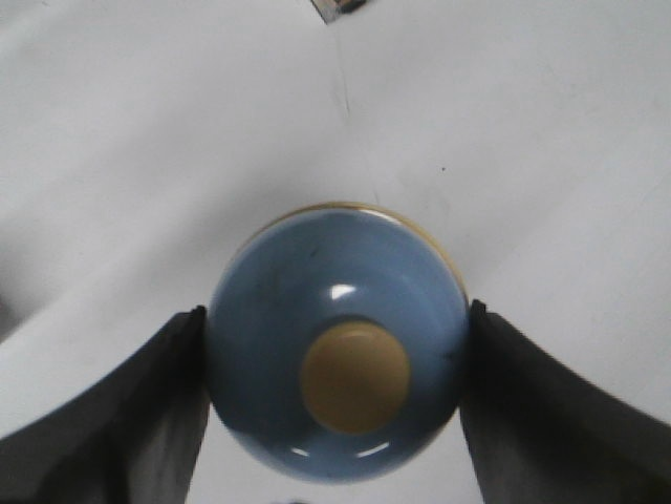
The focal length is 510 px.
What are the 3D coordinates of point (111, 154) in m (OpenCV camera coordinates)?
(-0.091, -0.030, 0.210)

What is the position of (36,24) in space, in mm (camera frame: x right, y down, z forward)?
(-119, -81, 205)

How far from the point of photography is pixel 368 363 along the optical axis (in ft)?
0.310

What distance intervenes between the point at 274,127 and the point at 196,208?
48mm

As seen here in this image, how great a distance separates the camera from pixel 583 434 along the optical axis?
0.070m

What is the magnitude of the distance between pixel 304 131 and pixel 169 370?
0.496 feet

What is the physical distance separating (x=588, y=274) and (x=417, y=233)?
93mm

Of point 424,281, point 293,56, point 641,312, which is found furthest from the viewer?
point 641,312

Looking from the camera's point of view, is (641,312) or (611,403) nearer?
(611,403)

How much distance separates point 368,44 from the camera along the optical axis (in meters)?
0.233

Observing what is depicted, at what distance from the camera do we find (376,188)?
234mm

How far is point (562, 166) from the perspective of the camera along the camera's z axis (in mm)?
255

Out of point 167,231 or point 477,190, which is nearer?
point 167,231

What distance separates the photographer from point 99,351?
21.0 centimetres

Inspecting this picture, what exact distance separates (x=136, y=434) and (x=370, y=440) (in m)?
0.042

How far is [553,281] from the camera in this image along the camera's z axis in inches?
9.98

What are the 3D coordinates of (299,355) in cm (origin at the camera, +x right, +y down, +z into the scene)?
(-0.7, 2.4, 9.6)

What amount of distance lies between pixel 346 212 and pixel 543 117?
18.2cm

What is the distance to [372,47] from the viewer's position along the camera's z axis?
0.767ft

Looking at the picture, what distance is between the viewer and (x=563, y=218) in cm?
25.5

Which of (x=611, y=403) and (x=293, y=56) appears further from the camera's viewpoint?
(x=293, y=56)

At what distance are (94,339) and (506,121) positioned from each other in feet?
0.680

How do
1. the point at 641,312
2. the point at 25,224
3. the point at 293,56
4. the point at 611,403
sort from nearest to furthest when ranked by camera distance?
the point at 611,403
the point at 25,224
the point at 293,56
the point at 641,312
